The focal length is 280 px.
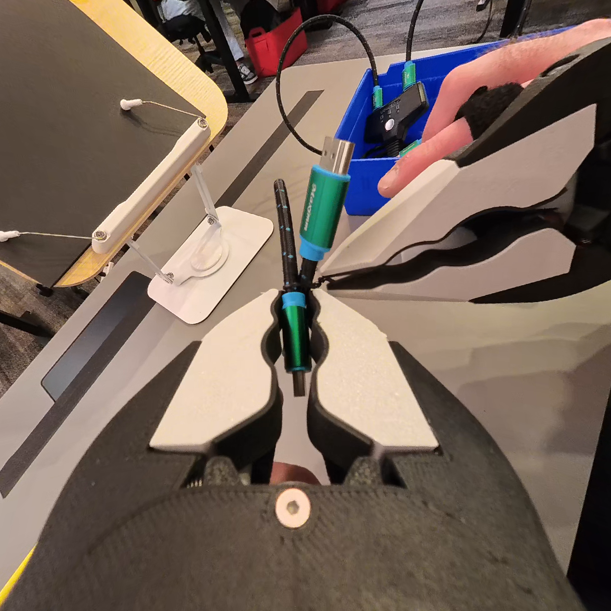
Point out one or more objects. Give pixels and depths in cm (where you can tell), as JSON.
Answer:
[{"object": "blue bin", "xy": [366, 198], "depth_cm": 40.3}, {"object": "twist tie", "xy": [317, 280]}]

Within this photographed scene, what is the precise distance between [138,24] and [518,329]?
1.909 feet

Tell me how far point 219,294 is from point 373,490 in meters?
0.427

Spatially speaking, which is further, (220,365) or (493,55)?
(493,55)

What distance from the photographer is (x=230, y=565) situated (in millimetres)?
41

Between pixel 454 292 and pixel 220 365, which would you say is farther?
pixel 454 292

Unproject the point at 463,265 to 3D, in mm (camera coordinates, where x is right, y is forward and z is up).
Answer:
(66, 121, 16)

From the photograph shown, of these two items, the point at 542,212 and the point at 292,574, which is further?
the point at 542,212

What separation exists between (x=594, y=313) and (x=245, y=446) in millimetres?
377

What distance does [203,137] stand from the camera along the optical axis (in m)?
0.362

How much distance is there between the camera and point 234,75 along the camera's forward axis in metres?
2.222

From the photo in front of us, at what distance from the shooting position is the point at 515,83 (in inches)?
4.54

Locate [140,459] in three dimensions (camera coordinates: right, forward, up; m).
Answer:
(-0.036, 0.058, -0.033)

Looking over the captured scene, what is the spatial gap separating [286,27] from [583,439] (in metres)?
3.042

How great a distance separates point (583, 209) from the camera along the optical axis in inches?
4.70

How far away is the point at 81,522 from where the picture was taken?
48 millimetres

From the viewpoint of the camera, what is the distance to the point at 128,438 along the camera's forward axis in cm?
6.1

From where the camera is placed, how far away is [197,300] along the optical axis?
453mm
